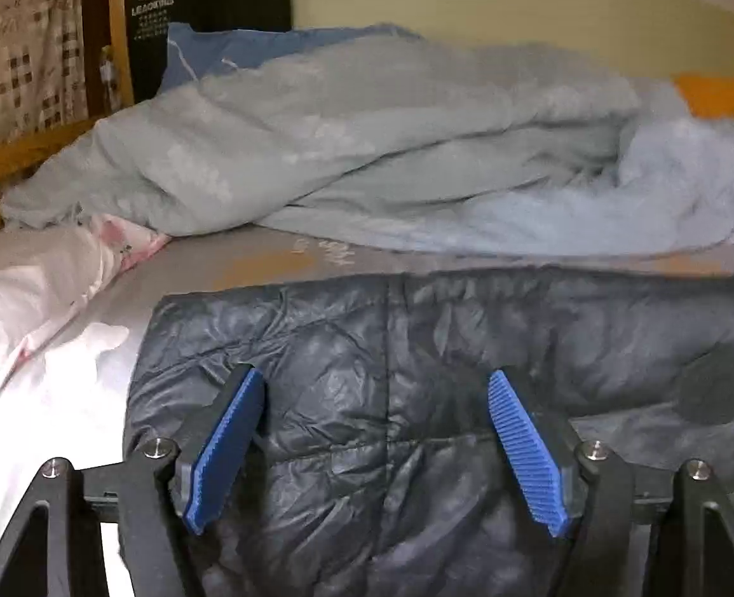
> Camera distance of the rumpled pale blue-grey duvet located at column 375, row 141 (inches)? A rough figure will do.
Estimated at 21in.
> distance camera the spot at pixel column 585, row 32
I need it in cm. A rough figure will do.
The depth is 74cm.
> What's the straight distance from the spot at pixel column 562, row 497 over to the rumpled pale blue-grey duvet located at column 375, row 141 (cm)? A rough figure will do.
About 54cm, straight-line.
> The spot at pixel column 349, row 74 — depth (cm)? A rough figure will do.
Looks like 59cm.
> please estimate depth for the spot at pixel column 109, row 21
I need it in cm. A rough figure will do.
About 77cm.
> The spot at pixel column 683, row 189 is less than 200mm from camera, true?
no
